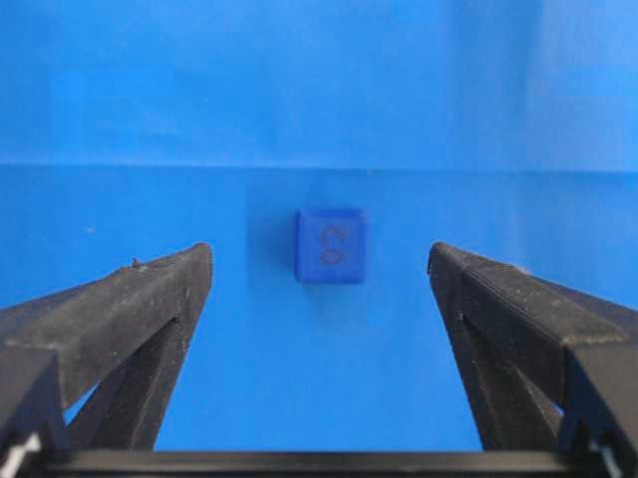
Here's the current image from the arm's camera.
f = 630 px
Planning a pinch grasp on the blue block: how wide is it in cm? about 3.8cm
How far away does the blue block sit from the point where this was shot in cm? about 33.9cm
